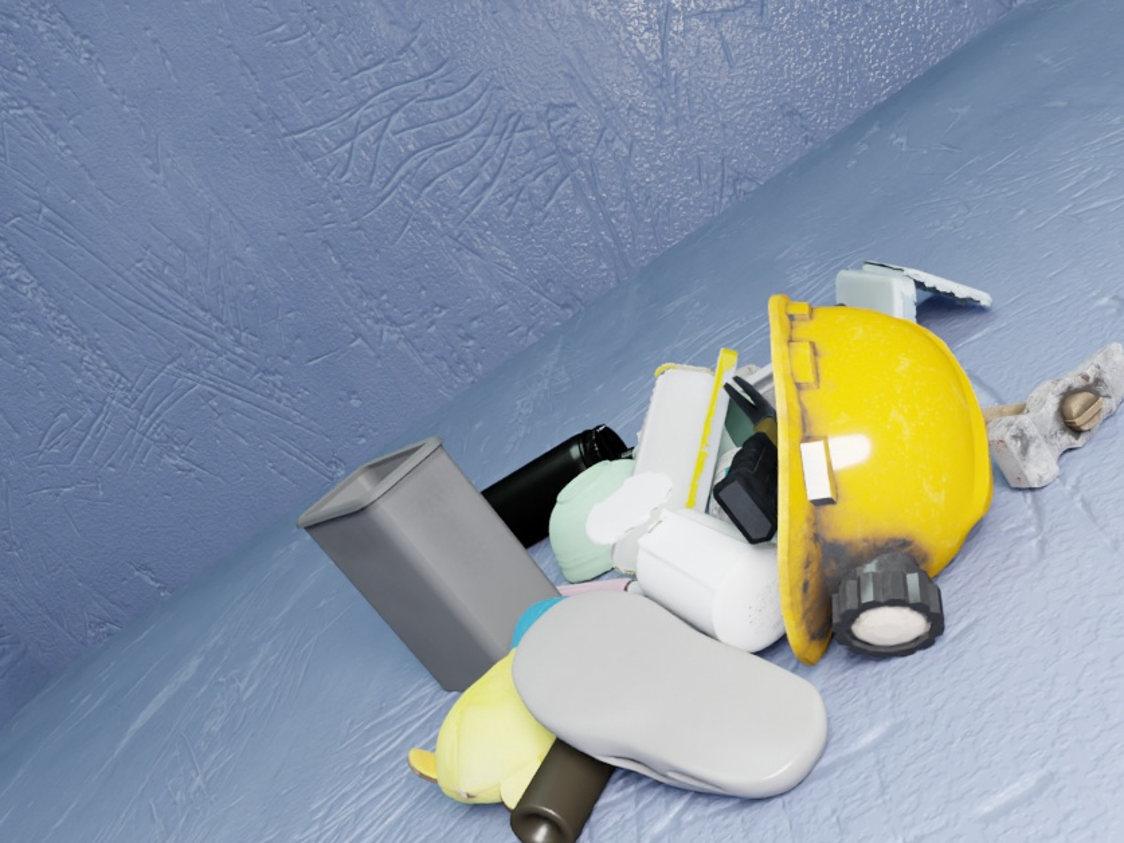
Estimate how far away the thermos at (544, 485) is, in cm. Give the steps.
Edge pixels: (504, 522), (617, 433)
True span across the view ≈ 16.7 cm
Span in pixels = √((617 − 504)² + (522 − 433)²) = 144 px
Focal length ≈ 1230 px
Distance from the camera = focal length × true span ÷ span in pixels = 1230 × 16.7 ÷ 144 = 142.6 cm
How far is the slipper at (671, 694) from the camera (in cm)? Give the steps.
Edge pixels: (527, 629), (808, 772)
True span across the view ≈ 20.4 cm
Span in pixels = √((808 − 527)² + (772 − 629)²) = 315 px
Distance from the camera = focal length × true span ÷ span in pixels = 1230 × 20.4 ÷ 315 = 79.7 cm
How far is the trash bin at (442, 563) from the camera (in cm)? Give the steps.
Edge pixels: (352, 472), (508, 652)
True span across the view ≈ 22.0 cm
Span in pixels = √((508 − 352)² + (652 − 472)²) = 238 px
Distance from the camera = focal length × true span ÷ span in pixels = 1230 × 22.0 ÷ 238 = 113.7 cm
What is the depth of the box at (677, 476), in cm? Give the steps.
Edge pixels: (677, 365), (677, 604)
True span across the view ≈ 21.4 cm
Span in pixels = 604 − 365 = 239 px
Distance from the camera = focal length × true span ÷ span in pixels = 1230 × 21.4 ÷ 239 = 110.1 cm
